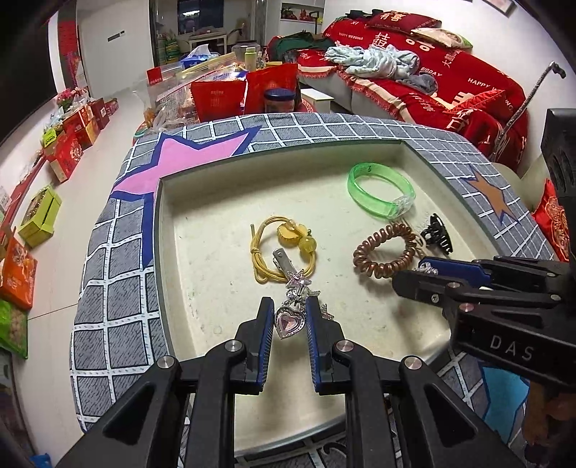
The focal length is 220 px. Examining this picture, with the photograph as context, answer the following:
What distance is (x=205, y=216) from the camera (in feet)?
0.609

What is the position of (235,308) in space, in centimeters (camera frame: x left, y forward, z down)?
(3.7, 14.3, 4.2)

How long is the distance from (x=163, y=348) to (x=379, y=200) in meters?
0.216

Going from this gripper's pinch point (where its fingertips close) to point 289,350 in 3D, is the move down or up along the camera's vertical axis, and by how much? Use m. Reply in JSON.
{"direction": "down", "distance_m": 0.031}

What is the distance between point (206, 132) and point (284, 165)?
0.163 metres

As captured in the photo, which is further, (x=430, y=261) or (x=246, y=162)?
(x=246, y=162)

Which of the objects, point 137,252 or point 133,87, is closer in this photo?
point 137,252

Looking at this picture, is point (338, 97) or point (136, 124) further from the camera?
point (136, 124)

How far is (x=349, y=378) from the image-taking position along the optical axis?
0.063m

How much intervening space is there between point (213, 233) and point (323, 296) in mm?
101

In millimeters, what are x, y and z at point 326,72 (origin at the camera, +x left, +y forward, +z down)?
(-274, 1295, -1322)

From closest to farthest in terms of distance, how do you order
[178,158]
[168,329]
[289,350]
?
[168,329]
[289,350]
[178,158]

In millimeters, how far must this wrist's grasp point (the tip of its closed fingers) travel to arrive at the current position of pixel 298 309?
6

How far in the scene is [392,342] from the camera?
0.134 metres

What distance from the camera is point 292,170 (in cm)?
21.2

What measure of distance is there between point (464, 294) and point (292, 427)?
12.1 cm

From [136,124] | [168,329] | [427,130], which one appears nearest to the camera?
[168,329]

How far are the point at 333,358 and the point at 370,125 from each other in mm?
379

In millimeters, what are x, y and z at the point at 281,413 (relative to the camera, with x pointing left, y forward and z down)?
(5, 107, 101)

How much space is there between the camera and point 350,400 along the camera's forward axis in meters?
0.052

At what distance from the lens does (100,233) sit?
16.7cm

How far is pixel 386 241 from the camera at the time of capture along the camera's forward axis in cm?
18.3

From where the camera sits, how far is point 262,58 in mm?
728

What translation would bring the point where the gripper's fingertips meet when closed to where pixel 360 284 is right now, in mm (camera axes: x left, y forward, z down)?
(-52, 28, -7)

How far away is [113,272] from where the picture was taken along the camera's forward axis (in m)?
0.148

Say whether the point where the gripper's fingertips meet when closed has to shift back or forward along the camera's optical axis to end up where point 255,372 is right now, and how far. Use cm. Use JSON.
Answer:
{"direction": "back", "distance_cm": 6.4}

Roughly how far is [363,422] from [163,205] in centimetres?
19.5
